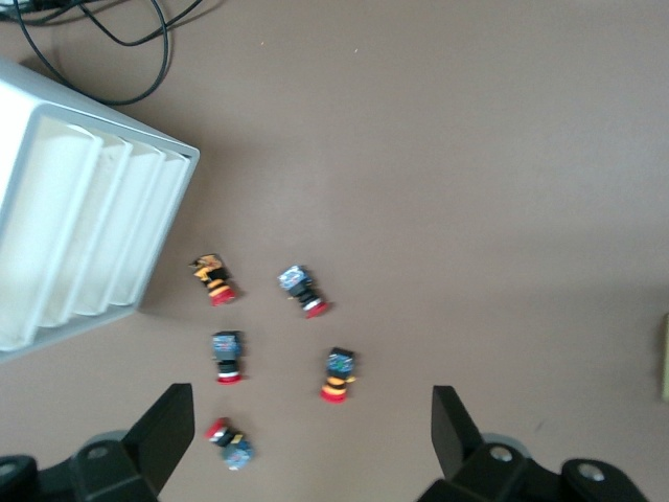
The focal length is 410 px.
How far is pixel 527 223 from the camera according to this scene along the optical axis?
0.560 metres

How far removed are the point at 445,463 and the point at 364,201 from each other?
1.571 ft

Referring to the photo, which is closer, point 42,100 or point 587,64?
point 42,100

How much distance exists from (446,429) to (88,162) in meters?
0.432

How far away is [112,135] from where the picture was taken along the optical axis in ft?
1.436

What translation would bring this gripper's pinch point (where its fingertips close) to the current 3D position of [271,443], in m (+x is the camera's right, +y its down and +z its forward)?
(-0.097, 0.241, 0.484)

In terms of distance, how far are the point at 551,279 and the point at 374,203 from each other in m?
0.269

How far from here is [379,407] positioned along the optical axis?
61.6 cm

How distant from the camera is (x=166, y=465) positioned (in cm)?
12.8

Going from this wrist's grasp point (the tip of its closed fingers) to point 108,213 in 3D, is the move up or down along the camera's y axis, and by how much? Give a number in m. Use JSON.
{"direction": "up", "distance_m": 0.113}

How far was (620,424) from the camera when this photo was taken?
0.568 meters

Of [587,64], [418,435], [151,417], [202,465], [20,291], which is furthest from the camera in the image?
[202,465]

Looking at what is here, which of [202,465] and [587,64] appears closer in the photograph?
[587,64]

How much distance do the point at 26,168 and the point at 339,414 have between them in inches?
19.88

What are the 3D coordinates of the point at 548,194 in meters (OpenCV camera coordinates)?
(0.289, -0.084, 0.552)

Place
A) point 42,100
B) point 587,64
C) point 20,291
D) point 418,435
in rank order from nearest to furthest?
point 42,100 → point 20,291 → point 587,64 → point 418,435

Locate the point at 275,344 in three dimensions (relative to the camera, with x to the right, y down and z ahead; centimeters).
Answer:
(-9.7, 13.9, 63.0)

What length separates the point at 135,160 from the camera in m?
0.502

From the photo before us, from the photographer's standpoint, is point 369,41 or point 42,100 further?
point 369,41

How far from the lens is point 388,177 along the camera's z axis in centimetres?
58.0

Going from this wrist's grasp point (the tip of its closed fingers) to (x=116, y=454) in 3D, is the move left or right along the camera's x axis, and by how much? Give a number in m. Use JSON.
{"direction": "left", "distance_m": 0.047}

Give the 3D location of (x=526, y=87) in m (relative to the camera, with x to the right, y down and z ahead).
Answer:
(0.255, -0.227, 0.543)

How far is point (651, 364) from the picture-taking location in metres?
0.555

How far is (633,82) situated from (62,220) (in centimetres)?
70.8

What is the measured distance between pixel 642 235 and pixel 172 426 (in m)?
0.624

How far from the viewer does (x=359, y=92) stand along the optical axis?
57.4 centimetres

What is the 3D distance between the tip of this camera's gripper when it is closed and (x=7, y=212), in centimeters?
36.0
